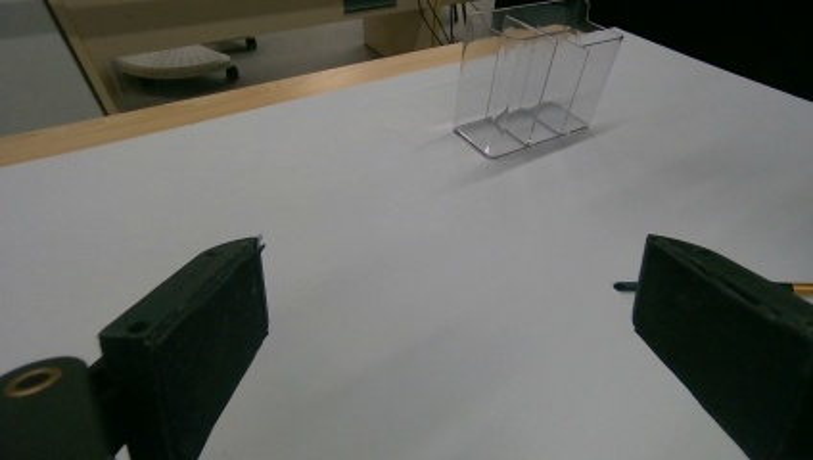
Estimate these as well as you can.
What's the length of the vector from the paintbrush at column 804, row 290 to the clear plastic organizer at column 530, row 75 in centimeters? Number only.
22
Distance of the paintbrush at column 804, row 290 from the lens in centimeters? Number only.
26
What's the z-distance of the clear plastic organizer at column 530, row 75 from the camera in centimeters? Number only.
31
